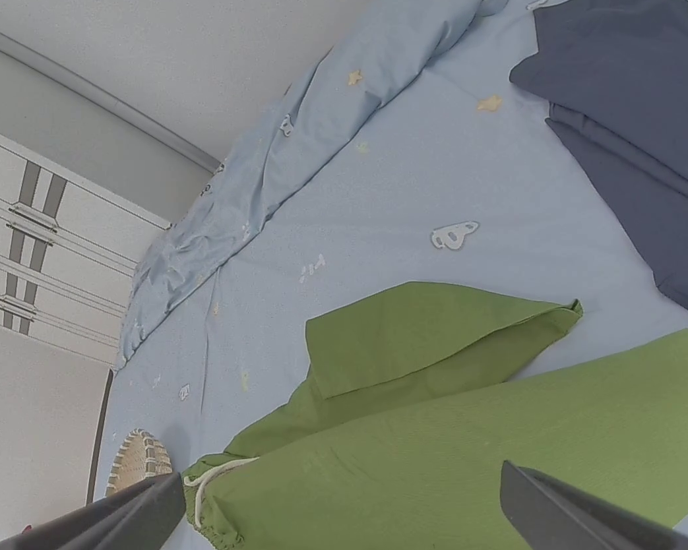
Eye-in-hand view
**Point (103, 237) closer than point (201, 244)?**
Nope

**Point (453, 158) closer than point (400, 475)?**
Nope

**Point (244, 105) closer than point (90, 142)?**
Nope

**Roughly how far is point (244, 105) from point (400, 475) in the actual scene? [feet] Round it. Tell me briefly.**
About 6 feet, straight-line.

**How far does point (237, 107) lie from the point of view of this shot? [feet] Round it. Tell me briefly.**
Estimated at 5 feet.

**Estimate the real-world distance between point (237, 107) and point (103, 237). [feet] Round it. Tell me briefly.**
Around 3 feet.

